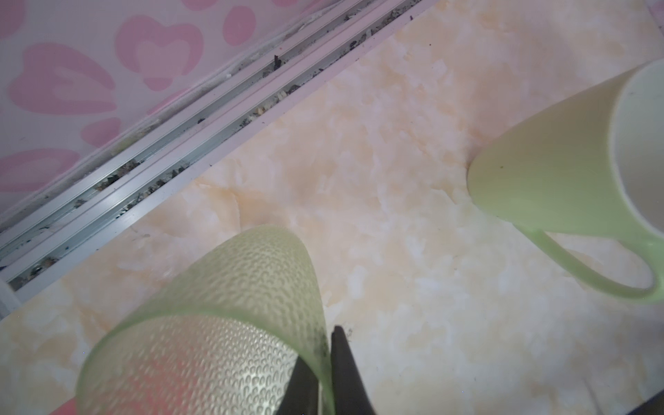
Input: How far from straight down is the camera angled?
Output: approximately 9°
